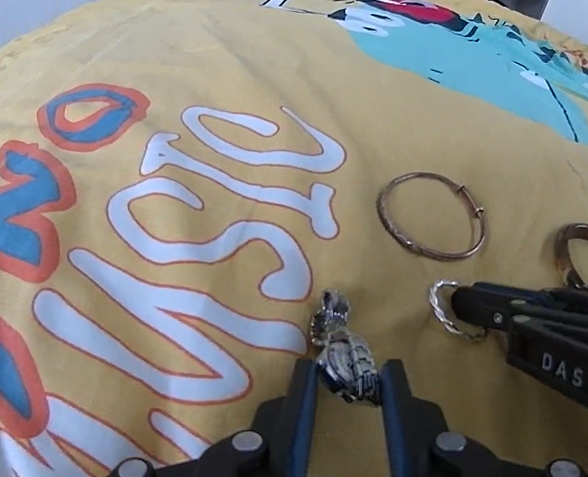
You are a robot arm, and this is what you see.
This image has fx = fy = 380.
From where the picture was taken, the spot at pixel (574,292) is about 14.7 cm away.
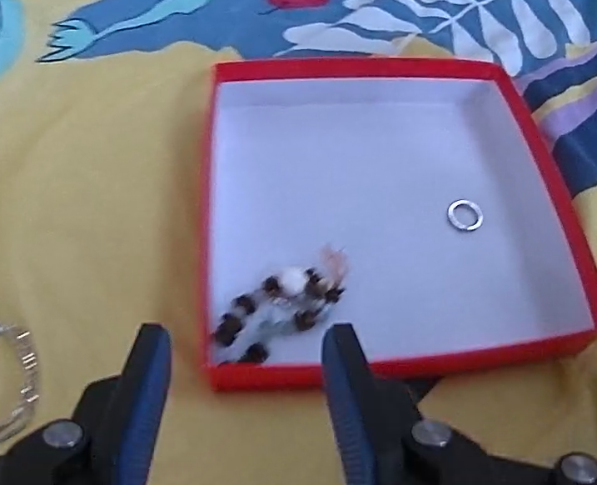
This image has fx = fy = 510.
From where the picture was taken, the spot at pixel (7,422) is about 21.7 cm away.
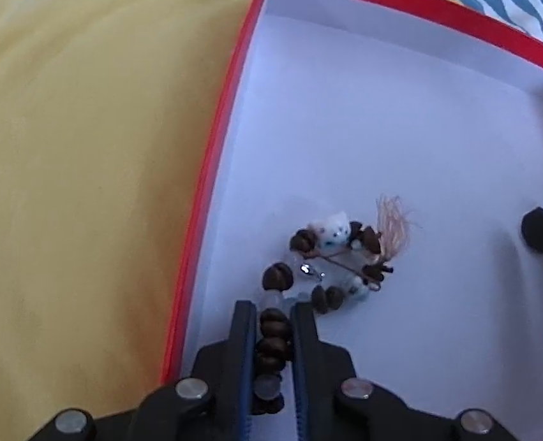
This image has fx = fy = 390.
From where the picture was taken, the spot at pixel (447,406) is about 11.5 cm away.
